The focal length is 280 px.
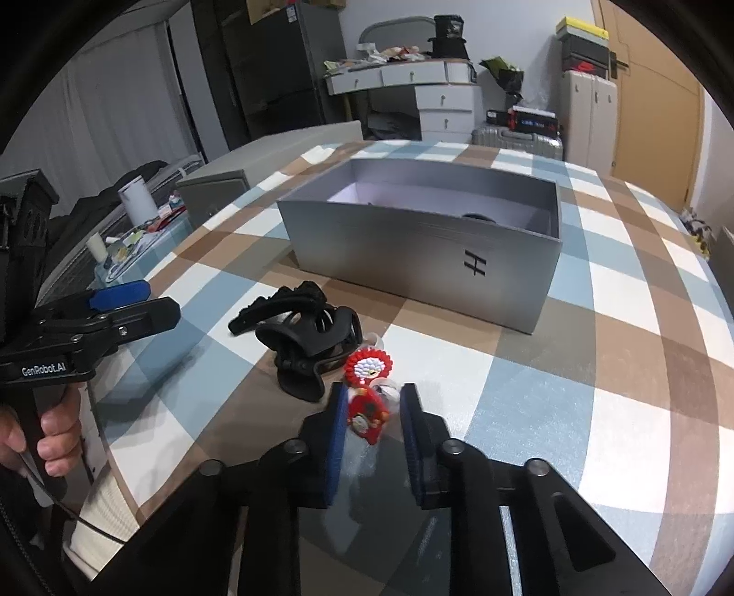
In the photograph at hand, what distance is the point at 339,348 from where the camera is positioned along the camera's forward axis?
14.1 cm

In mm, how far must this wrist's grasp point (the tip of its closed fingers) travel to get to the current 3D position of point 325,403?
30

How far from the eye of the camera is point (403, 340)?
0.162 metres

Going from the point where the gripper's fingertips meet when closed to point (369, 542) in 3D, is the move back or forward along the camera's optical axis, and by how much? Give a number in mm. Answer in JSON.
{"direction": "back", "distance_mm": 39}

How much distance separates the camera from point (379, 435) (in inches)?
4.79

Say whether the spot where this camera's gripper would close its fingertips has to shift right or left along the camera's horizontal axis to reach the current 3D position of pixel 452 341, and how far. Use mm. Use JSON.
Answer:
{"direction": "right", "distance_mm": 43}

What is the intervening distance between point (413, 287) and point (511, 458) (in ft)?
0.375

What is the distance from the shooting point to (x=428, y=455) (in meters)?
0.076

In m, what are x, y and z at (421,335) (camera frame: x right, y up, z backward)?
(0.027, -0.010, -0.162)

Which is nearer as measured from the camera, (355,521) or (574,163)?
(355,521)

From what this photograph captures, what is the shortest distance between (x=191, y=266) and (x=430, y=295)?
0.889ft

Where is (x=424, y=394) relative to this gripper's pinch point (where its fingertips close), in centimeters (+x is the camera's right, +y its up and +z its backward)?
(2.3, -0.2, -0.7)

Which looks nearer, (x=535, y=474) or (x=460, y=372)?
(x=535, y=474)

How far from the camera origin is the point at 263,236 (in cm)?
28.6

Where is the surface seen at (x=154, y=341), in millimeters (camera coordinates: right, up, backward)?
(-197, -20, -196)

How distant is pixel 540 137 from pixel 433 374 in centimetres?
141.4

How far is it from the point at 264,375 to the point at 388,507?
103 mm

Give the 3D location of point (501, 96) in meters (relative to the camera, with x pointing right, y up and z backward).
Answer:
(0.830, 1.465, -1.293)

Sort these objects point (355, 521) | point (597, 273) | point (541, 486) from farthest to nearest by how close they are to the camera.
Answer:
point (597, 273), point (355, 521), point (541, 486)

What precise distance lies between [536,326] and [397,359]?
8.8cm

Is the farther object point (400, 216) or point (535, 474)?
point (400, 216)

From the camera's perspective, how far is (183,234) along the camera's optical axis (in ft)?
2.348

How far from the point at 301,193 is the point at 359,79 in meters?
1.784

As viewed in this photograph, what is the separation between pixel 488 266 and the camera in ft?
0.441

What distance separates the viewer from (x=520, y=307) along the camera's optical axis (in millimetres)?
140

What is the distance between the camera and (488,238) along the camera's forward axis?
0.406ft

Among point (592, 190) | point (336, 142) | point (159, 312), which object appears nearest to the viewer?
point (159, 312)
